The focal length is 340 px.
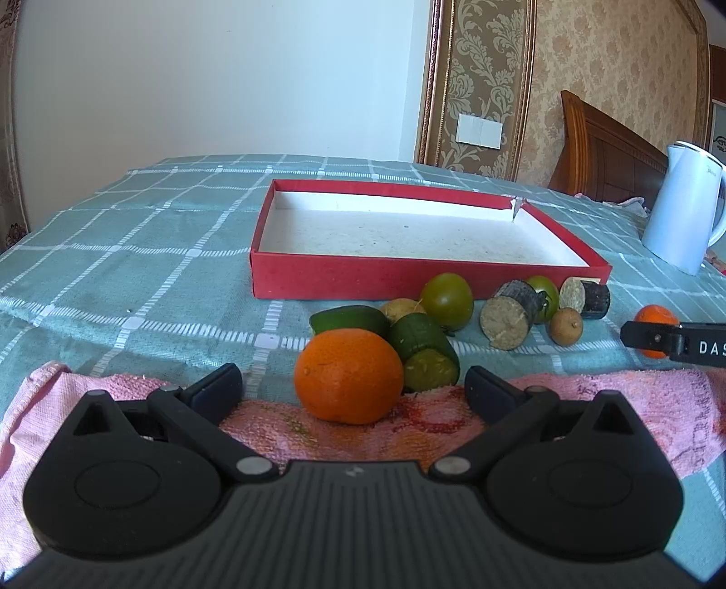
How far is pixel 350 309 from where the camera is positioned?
170 mm

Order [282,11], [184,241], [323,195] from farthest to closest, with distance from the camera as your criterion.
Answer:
[282,11], [323,195], [184,241]

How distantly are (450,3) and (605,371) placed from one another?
0.99m

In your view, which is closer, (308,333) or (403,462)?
(403,462)

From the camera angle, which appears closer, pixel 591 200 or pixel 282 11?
pixel 282 11

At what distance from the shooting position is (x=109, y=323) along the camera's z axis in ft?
0.58

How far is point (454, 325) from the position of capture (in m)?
0.20

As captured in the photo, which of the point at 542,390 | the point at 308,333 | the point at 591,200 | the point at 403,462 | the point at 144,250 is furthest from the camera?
the point at 591,200

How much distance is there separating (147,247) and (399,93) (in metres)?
0.87

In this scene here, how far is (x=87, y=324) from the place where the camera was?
0.17 metres

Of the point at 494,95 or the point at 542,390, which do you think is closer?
the point at 542,390

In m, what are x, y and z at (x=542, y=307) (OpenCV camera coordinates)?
(0.128, 0.014, 0.205)

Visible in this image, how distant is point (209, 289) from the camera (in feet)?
0.73

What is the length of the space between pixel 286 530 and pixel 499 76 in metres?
1.14

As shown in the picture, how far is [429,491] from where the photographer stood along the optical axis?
0.05 m

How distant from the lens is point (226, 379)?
0.12 m

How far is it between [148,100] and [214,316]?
840 millimetres

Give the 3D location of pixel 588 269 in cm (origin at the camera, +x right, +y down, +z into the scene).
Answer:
(19.9, -1.5, 23.8)

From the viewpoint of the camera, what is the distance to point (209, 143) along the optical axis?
799mm

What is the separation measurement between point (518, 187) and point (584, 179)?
25.02 inches

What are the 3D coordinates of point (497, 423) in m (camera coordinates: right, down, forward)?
(0.036, 0.034, 0.075)

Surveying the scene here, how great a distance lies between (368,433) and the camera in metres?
0.12

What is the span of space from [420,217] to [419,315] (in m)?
0.23
